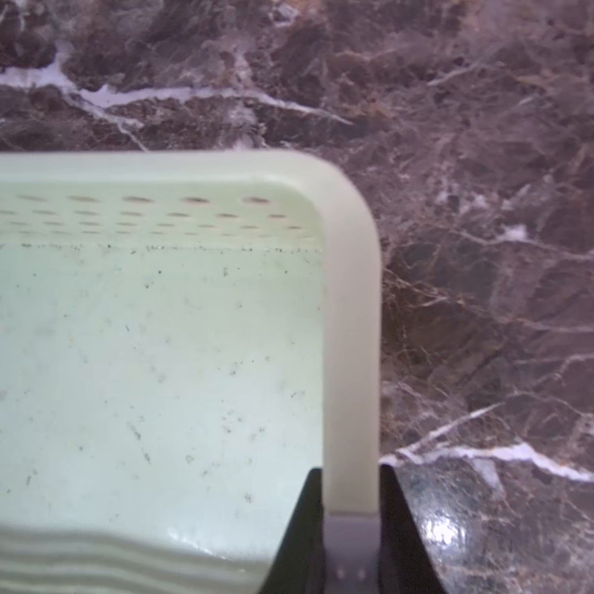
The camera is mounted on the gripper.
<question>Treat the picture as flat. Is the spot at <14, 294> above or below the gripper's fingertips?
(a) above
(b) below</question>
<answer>(a)</answer>
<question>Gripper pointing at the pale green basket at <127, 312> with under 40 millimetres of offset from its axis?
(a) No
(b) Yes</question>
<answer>(a)</answer>
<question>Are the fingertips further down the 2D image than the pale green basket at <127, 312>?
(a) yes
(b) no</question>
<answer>(a)</answer>
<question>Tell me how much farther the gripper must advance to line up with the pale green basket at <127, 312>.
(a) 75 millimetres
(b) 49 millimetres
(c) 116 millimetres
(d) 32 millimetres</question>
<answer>(a)</answer>
